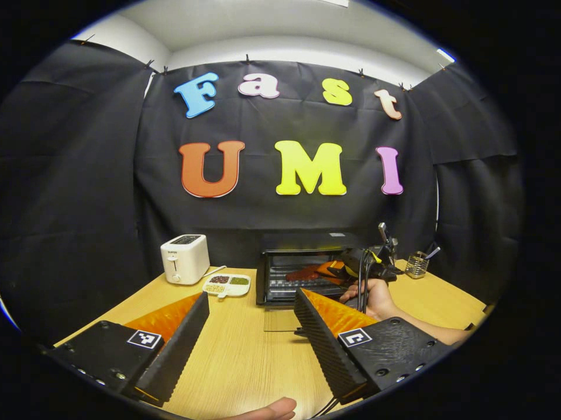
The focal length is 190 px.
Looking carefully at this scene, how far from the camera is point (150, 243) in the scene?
72.2cm

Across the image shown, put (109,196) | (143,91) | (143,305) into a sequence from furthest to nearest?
(143,91), (109,196), (143,305)

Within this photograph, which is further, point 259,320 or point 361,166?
point 361,166

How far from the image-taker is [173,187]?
0.719 metres

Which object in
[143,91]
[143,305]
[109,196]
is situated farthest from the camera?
[143,91]

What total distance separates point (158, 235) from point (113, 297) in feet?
1.363

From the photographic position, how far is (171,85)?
27.12 inches

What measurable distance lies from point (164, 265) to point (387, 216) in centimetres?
99.7

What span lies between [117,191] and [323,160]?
91.6cm

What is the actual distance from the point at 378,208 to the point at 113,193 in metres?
1.180

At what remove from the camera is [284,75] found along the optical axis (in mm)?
818

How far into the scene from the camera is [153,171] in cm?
67.7

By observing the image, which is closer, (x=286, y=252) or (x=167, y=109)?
(x=286, y=252)

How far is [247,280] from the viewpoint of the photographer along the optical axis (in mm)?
575

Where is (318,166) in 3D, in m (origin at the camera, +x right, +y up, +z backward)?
(0.179, 0.227, -0.828)

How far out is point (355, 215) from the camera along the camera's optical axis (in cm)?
82.8

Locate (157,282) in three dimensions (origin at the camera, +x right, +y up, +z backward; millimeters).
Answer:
(-412, -286, -493)

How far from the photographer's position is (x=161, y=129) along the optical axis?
683 mm

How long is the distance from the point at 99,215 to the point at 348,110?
1312 millimetres

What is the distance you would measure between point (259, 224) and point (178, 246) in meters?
0.362

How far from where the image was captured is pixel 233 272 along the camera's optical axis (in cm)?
69.5

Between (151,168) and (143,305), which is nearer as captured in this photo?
(143,305)

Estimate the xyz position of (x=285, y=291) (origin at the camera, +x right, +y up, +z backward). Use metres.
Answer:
(0.021, -0.251, -0.464)
